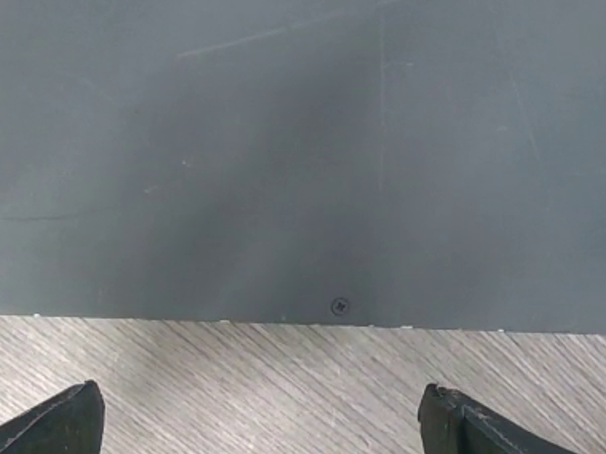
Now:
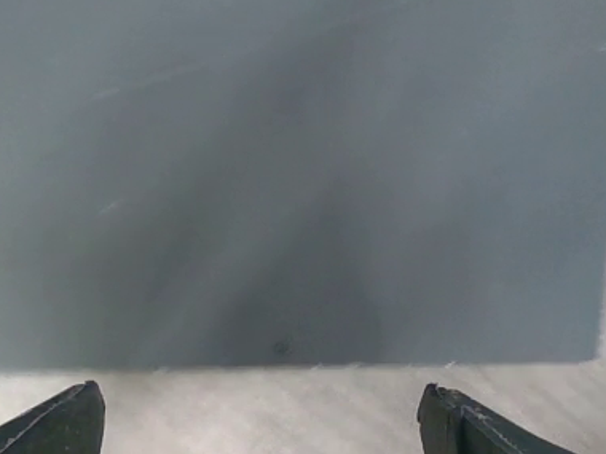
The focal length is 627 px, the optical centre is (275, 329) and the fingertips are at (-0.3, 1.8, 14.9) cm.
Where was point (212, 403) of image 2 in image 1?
[261, 368]
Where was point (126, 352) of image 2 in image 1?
[191, 305]
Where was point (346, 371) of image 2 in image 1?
[395, 338]
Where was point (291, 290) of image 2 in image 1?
[349, 251]
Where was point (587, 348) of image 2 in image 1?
out of view
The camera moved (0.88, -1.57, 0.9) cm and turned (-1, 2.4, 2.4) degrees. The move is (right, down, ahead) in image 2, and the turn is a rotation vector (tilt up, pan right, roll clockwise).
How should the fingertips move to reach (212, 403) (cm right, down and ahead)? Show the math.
In image 1: (261, 368)
Lens distortion: small
Without the rotation = (261, 368) rotated by (1, -2.4, -2.4) degrees = (236, 358)
Parallax in y = 358 - 403 = -45 px
Pixels from centre = 358 - 329 = 29 px
Depth = (focal length * move down - pixels from centre * move ahead) / parallax = (627 * (-1.57) - 29 * 0.9) / (-45) = (-984.39 - 26.1) / (-45) = -1010.49 / (-45) = 22.5 cm
Right of the camera = (x - centre x) * depth / focal length = (212 - 275) * 22.5 / 627 = -2.3 cm
Down from the camera = (y - centre y) * depth / focal length = (403 - 329) * 22.5 / 627 = 2.7 cm
Offset = (right, down, depth) - fingertips = (-2.3, 2.7, 22.5) - (-0.3, 1.8, 14.9) = (-2.0, 0.9, 7.6) cm
Between the fingers? no
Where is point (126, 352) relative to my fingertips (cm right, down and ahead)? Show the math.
In image 1: (191, 305)
Lens distortion: small
Without the rotation = (191, 305) rotated by (1, -2.4, -2.4) degrees = (163, 298)
Parallax in y = 298 - 352 = -54 px
Pixels from centre = 298 - 329 = -31 px
Depth = (focal length * move down - pixels from centre * move ahead) / parallax = (627 * (-1.57) - (-31) * 0.9) / (-54) = (-984.39 - (-27.9)) / (-54) = -956.49 / (-54) = 17.7 cm
Right of the camera = (x - centre x) * depth / focal length = (126 - 275) * 17.7 / 627 = -4.2 cm
Down from the camera = (y - centre y) * depth / focal length = (352 - 329) * 17.7 / 627 = 0.6 cm
Offset = (right, down, depth) - fingertips = (-4.2, 0.6, 17.7) - (-0.3, 1.8, 14.9) = (-3.9, -1.2, 2.8) cm
Between the fingers? no
